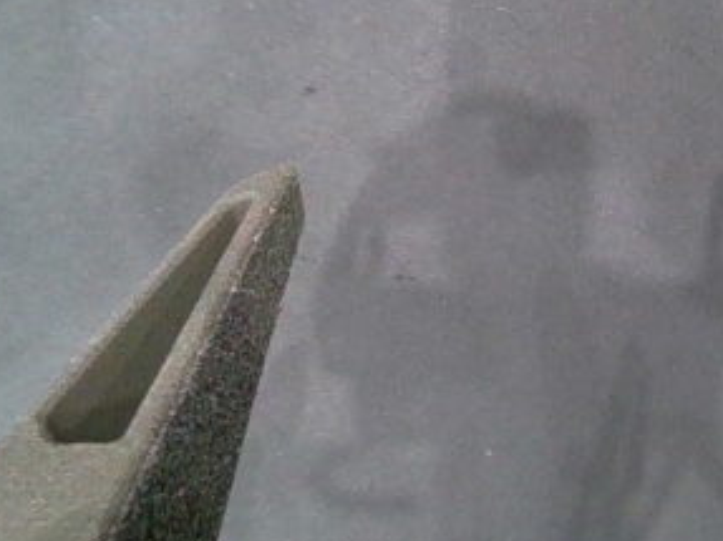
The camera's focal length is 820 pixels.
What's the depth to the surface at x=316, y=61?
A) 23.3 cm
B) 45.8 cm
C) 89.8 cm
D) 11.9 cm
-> A)
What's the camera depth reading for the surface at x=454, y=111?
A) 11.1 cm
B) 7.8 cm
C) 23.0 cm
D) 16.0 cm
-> C)
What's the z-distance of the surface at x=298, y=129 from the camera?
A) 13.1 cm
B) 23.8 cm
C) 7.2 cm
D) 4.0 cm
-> B)
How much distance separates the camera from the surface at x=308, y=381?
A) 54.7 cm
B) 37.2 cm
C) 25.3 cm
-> C)
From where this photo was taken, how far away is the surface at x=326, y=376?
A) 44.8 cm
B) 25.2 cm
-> B)
